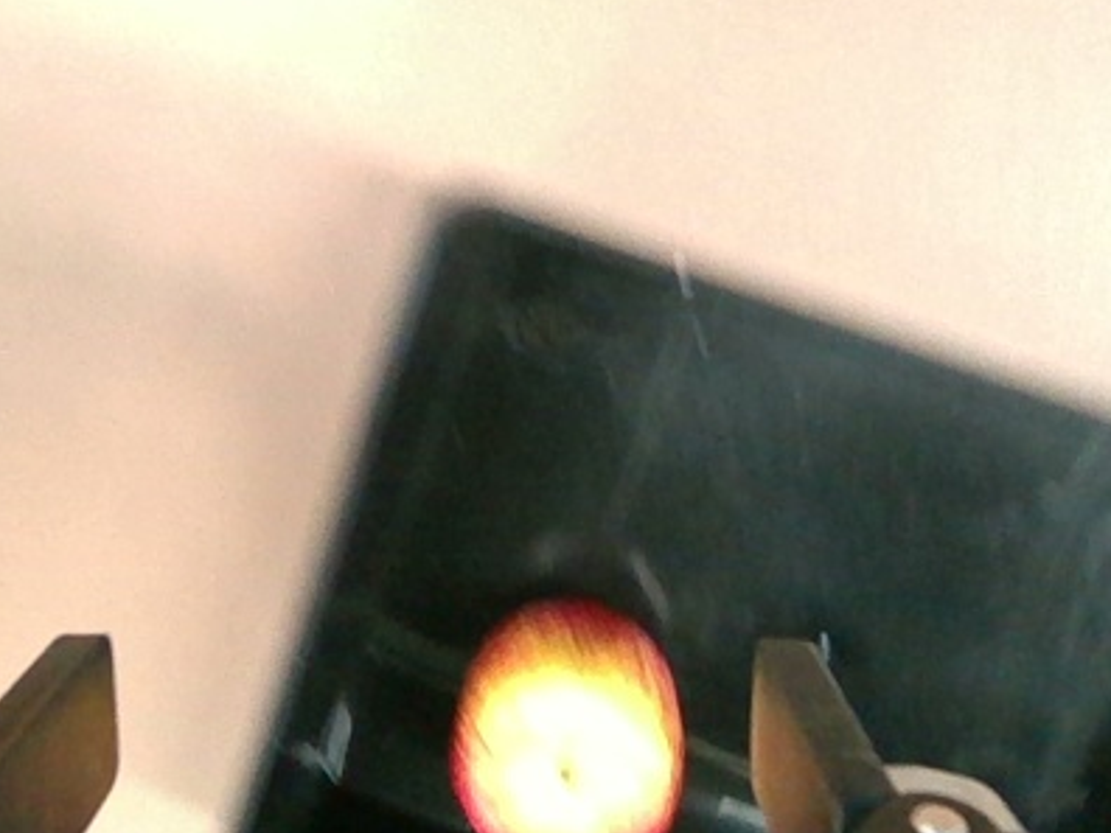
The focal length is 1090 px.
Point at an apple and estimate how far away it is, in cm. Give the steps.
Position in the image: (565, 750)
Opposite edges: (453, 743), (683, 743)
Size in the image = 683 - 453 = 230 px
Real size ≈ 6.8 cm
Depth = focal length × real size / size in the image = 1090 × 6.8 / 230 = 32.2 cm
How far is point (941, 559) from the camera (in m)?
0.36
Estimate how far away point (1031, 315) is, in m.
0.34
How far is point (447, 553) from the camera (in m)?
0.38
